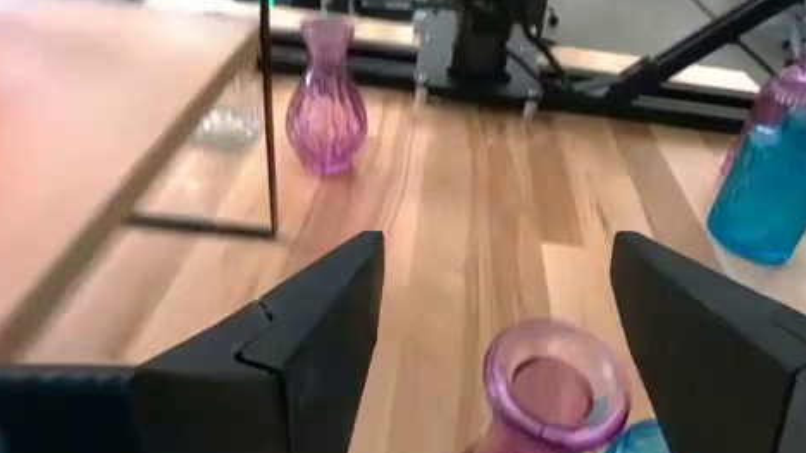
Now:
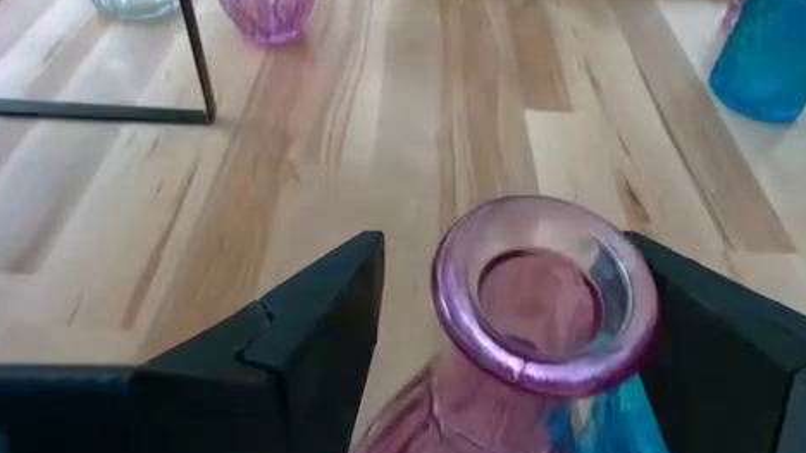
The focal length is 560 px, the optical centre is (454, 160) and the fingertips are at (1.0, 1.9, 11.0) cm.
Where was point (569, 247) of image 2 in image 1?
[574, 356]
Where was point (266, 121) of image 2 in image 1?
[317, 241]
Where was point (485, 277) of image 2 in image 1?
[516, 375]
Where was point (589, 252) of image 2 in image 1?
[588, 361]
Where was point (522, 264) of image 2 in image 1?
[540, 368]
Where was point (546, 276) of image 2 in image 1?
[557, 377]
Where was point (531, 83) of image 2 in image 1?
[547, 219]
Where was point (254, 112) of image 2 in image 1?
[308, 232]
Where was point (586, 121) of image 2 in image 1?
[595, 257]
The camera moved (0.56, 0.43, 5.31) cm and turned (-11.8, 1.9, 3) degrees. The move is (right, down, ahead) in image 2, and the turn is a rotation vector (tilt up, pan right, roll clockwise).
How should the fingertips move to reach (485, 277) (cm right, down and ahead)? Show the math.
Match in image 1: (516, 375)
Lens distortion: small
With the camera's turn undone = (516, 375) rotated by (11.8, -1.9, -3) degrees = (502, 248)
Parallax in y = 248 - 277 = -29 px
Pixels from centre = 248 - 160 = 88 px
Depth = (focal length * move down - pixels from centre * move ahead) / parallax = (560 * 0.43 - 88 * 5.31) / (-29) = (240.8 - 467.28) / (-29) = -226.48 / (-29) = 7.8 cm
Right of the camera = (x - centre x) * depth / focal length = (485 - 454) * 7.8 / 560 = 0.4 cm
Down from the camera = (y - centre y) * depth / focal length = (277 - 160) * 7.8 / 560 = 1.6 cm
From the fingertips = (right, down, depth) - fingertips = (0.4, 1.6, 7.8) - (1.0, 1.9, 11.0) = (-0.6, -0.3, -3.2) cm
Between the fingers? maybe
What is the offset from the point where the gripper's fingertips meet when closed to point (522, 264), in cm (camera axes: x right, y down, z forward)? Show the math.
Match in image 1: (540, 368)
Lens distortion: small, but the point shifts too little to triangulate reliably
Depth by eye ≈ 9.0 cm
Right of the camera = (x - centre x) * depth / focal length = (522 - 454) * 9.0 / 560 = 1.1 cm
Down from the camera = (y - centre y) * depth / focal length = (264 - 160) * 9.0 / 560 = 1.7 cm
From the fingertips = (right, down, depth) - fingertips = (1.1, 1.7, 9.0) - (1.0, 1.9, 11.0) = (0.1, -0.2, -2.0) cm
Between the fingers? yes
